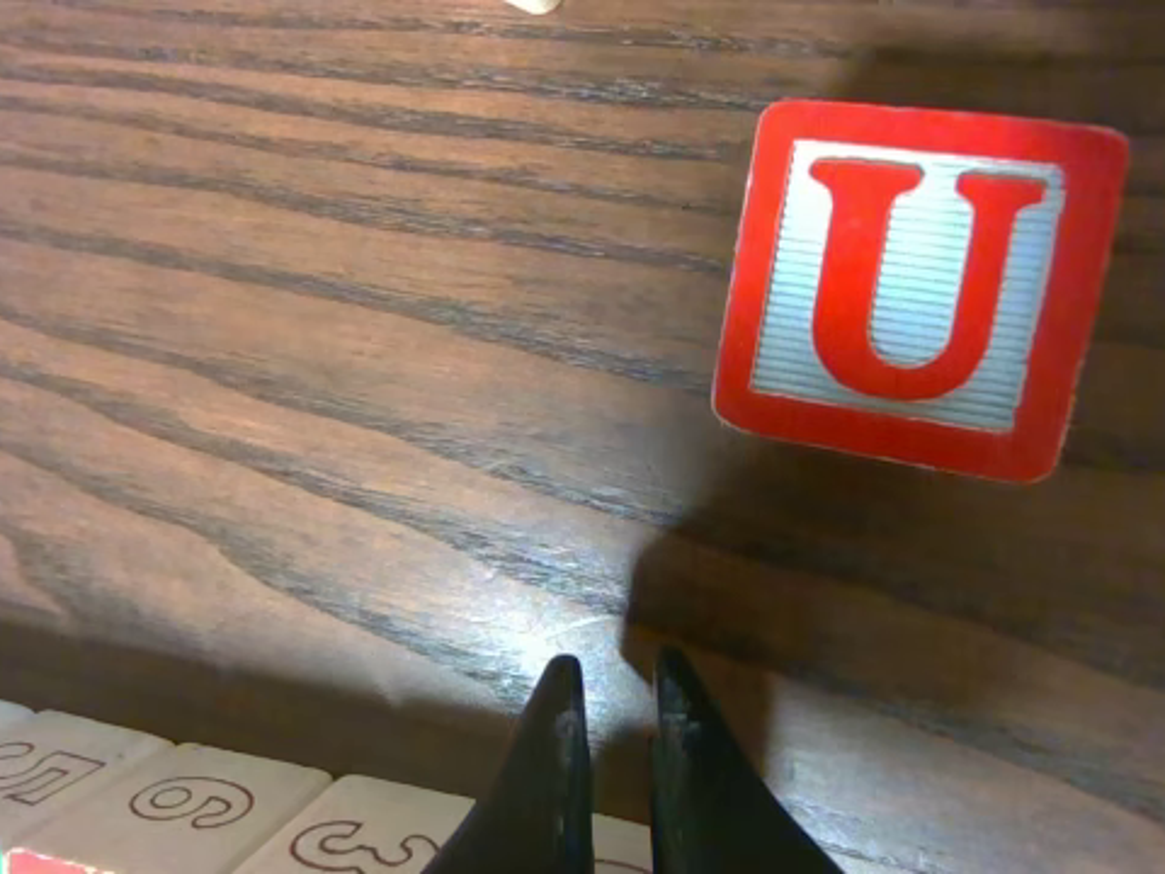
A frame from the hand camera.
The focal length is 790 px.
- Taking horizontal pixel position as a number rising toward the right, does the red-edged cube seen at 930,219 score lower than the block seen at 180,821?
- no
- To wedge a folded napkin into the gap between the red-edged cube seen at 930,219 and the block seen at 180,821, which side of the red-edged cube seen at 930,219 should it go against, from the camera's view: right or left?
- left
